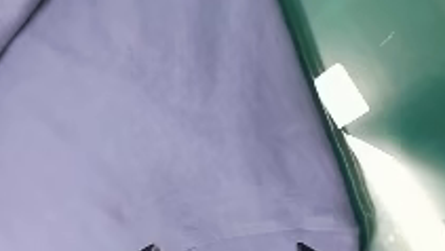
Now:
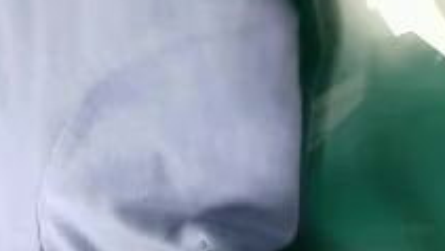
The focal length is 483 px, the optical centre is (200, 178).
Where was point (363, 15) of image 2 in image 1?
[388, 223]
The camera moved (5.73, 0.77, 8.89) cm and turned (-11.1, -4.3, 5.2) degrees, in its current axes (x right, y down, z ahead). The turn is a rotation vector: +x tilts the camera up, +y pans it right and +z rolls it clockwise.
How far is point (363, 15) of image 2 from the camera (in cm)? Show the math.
In image 1: (388, 223)
Lens distortion: small
Corrected for the turn = (388, 223) rotated by (11.1, 4.3, -5.2) degrees = (431, 110)
Disparity in y = 110 - 15 = 95 px
Pixels from centre = 110 - 178 = -68 px
Depth = (focal length * move down - pixels from centre * move ahead) / disparity = (483 * 0.77 - (-68) * 8.89) / 95 = (371.91 - (-604.52)) / 95 = 976.43 / 95 = 10.3 cm
